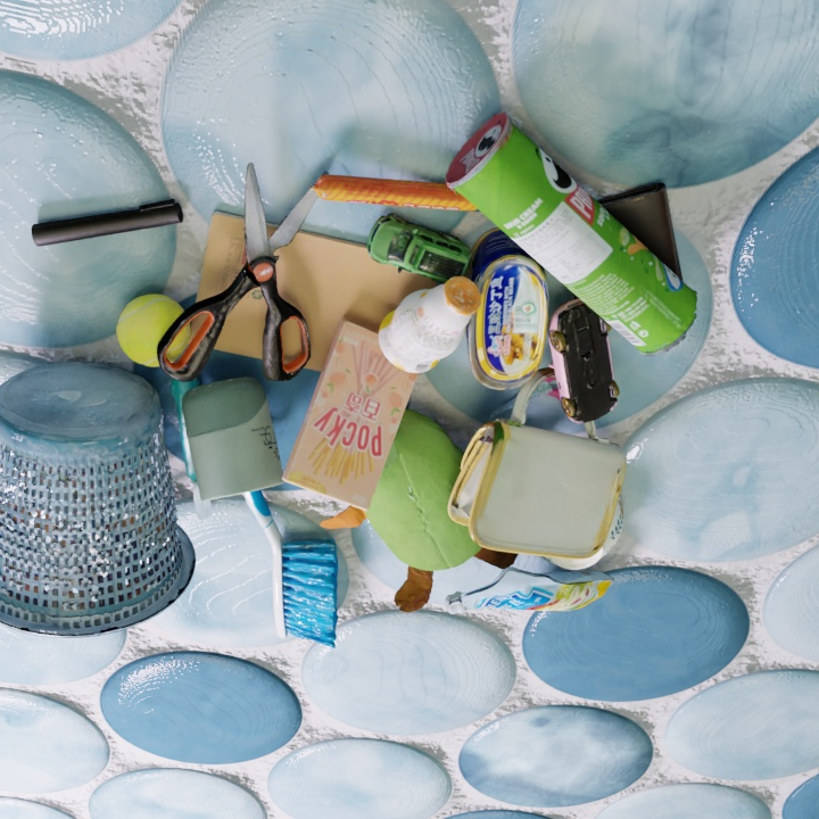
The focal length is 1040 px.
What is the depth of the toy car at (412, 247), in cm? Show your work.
Edge pixels: (370, 233), (467, 268)
Real span ≈ 8.9 cm
Span in pixels = √((467 - 370)² + (268 - 233)²) = 103 px
Depth = focal length × real span / span in pixels = 1040 × 8.9 / 103 = 89.9 cm
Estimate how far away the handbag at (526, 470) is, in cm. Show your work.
Edge pixels: (475, 432), (602, 555)
Real span ≈ 17.1 cm
Span in pixels = √((602 - 475)² + (555 - 432)²) = 177 px
Depth = focal length × real span / span in pixels = 1040 × 17.1 / 177 = 100.5 cm
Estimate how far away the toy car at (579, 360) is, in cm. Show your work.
Edge pixels: (572, 299), (592, 422)
Real span ≈ 11.3 cm
Span in pixels = √((592 - 572)² + (422 - 299)²) = 125 px
Depth = focal length × real span / span in pixels = 1040 × 11.3 / 125 = 94.0 cm
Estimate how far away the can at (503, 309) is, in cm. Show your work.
Edge pixels: (501, 231), (494, 389)
Real span ≈ 14.2 cm
Span in pixels = √((501 - 494)² + (389 - 231)²) = 158 px
Depth = focal length × real span / span in pixels = 1040 × 14.2 / 158 = 93.5 cm
